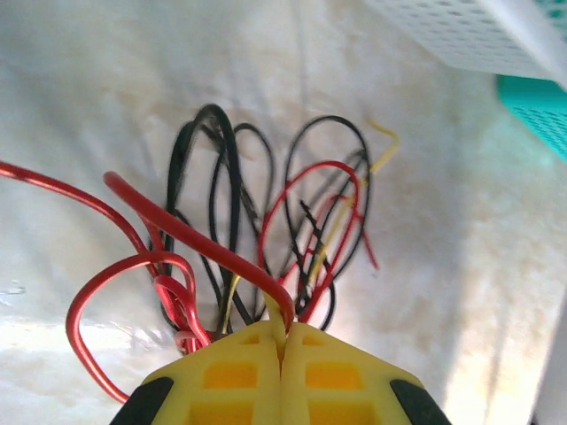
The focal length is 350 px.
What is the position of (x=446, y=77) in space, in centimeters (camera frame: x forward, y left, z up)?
(28.8, -14.1, 11.5)

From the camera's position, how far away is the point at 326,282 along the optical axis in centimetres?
23.7

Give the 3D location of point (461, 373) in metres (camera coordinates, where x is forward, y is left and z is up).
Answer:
(0.387, -0.206, -0.177)

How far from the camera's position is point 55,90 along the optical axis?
15.1 cm

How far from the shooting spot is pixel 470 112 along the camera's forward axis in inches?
12.38

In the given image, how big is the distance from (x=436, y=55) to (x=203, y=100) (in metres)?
0.20

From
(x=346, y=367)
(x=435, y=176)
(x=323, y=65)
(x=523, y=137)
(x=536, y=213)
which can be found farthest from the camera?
(x=536, y=213)

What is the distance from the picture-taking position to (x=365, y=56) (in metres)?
0.24

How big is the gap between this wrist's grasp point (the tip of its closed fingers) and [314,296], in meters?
0.14

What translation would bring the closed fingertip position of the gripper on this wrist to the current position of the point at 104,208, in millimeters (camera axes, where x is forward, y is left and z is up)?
(68, 82, 37)

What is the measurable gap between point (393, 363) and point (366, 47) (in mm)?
267

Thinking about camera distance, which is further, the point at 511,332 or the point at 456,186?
the point at 511,332

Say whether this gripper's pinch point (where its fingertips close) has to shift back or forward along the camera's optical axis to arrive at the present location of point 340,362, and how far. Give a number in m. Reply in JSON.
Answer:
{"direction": "back", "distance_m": 0.023}

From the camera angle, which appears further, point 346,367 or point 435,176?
point 435,176

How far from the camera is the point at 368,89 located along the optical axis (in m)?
0.25

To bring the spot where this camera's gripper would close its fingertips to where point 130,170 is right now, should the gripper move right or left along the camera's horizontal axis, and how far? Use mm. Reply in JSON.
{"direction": "left", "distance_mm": 74}

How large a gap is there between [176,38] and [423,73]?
0.19 meters

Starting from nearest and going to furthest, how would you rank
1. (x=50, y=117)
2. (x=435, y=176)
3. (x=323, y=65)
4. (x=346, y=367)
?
(x=346, y=367) → (x=50, y=117) → (x=323, y=65) → (x=435, y=176)

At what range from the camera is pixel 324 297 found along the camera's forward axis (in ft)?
0.85

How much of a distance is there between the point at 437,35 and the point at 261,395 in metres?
0.25

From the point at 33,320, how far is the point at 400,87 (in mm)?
273

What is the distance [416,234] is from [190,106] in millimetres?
218

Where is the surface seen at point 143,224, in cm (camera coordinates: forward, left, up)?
(18.1, 6.9, -0.5)

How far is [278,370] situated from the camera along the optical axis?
6.7 centimetres

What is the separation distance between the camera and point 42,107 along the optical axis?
0.15m

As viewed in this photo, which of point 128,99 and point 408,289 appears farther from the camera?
point 408,289

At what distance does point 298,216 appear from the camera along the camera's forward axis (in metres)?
0.23
